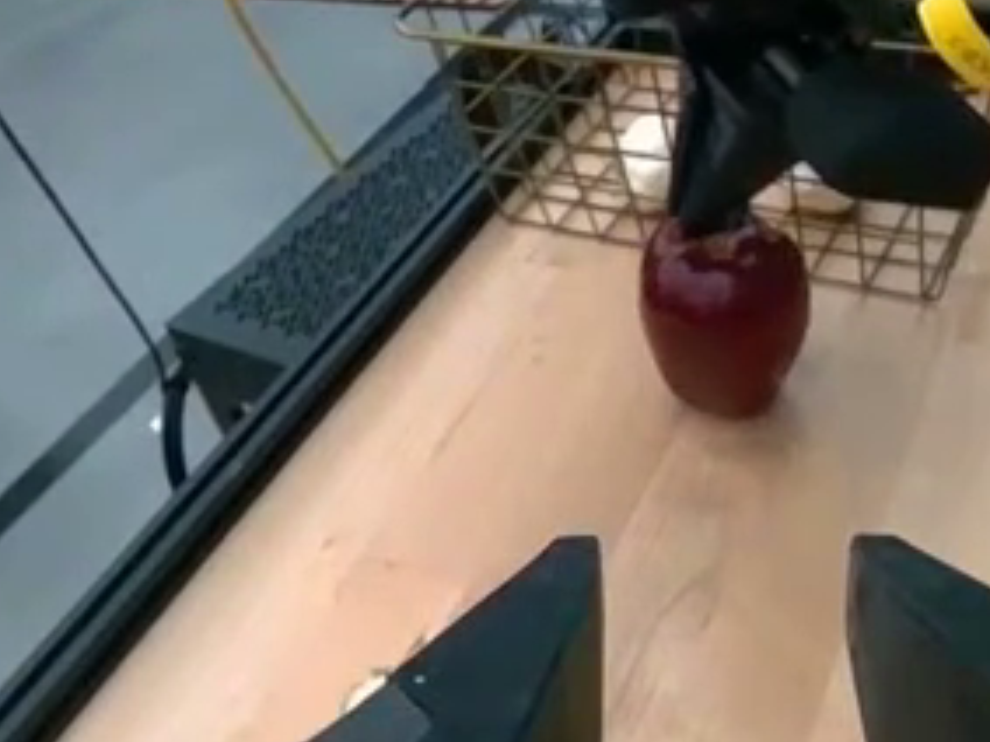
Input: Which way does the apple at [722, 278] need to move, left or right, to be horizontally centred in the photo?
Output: left
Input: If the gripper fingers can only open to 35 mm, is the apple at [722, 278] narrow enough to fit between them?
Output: no
